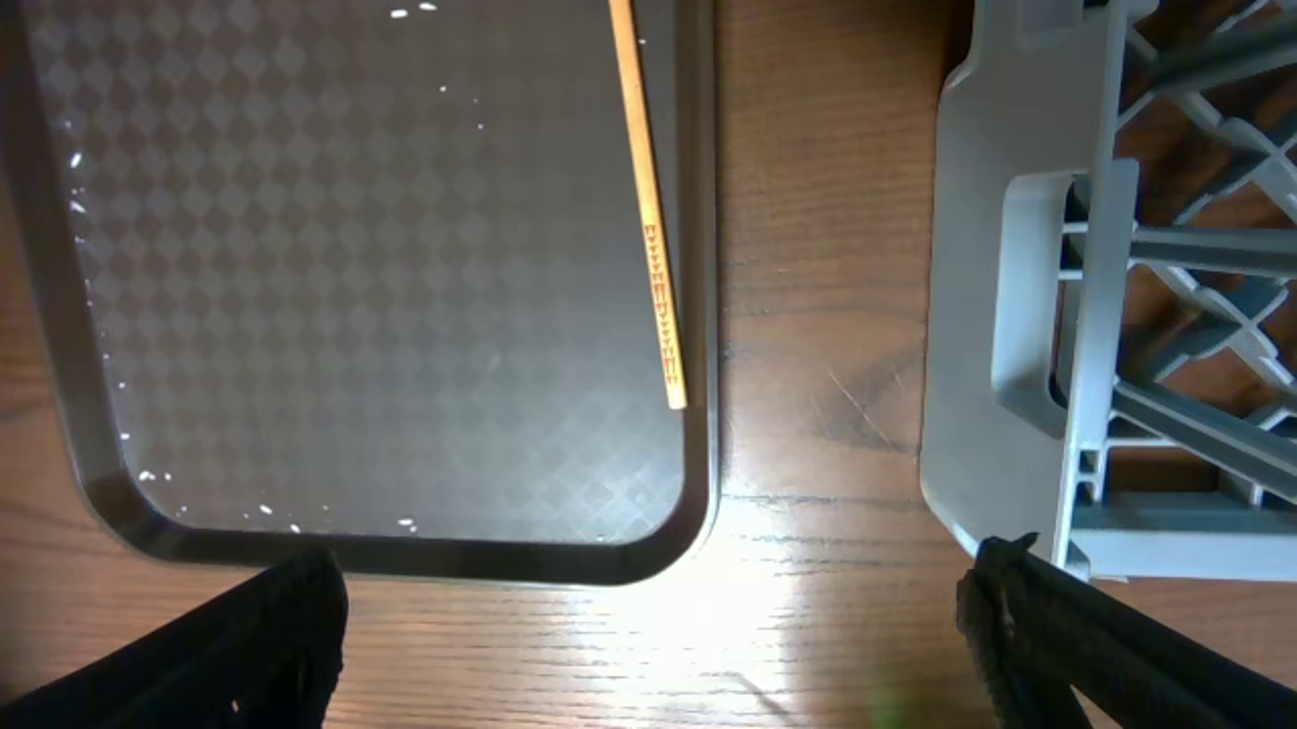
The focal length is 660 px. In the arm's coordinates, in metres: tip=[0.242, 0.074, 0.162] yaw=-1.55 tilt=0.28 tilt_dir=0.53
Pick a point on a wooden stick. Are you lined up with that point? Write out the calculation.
Wooden stick: at (659, 290)
Going straight down, the gripper lands at: (704, 370)
Gap right in the picture ~ -0.018 m
Gap up in the picture ~ 0.031 m
Picture right, in the arm's axes = (cos(yaw), sin(yaw)) = (cos(-1.55), sin(-1.55)) = (0.021, -1.000)
Picture up, in the arm's axes = (-sin(yaw), cos(yaw)) = (1.000, 0.021)
Move = gap right * picture right + gap up * picture up = -0.018 * (0.021, -1.000) + 0.031 * (1.000, 0.021) = (0.031, 0.019) m
New position = tip + move = (0.242, 0.074) + (0.031, 0.019) = (0.273, 0.093) m
Length of the move = sqrt(0.031**2 + 0.019**2) = 0.036 m
Lined up (within 0.02 m)? 0.036 >= 0.02, so no
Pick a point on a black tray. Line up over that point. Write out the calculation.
Black tray: at (317, 185)
Going straight down, the gripper lands at: (704, 370)
Gap right in the picture ~ -0.160 m
Gap up in the picture ~ 0.072 m
Picture right, in the arm's axes = (cos(yaw), sin(yaw)) = (cos(-1.55), sin(-1.55)) = (0.021, -1.000)
Picture up, in the arm's axes = (-sin(yaw), cos(yaw)) = (1.000, 0.021)
Move = gap right * picture right + gap up * picture up = -0.160 * (0.021, -1.000) + 0.072 * (1.000, 0.021) = (0.069, 0.162) m
New position = tip + move = (0.242, 0.074) + (0.069, 0.162) = (0.311, 0.236) m
Length of the move = sqrt(0.069**2 + 0.162**2) = 0.176 m
Lined up to begin with (within 0.02 m)? 0.176 >= 0.02, so no
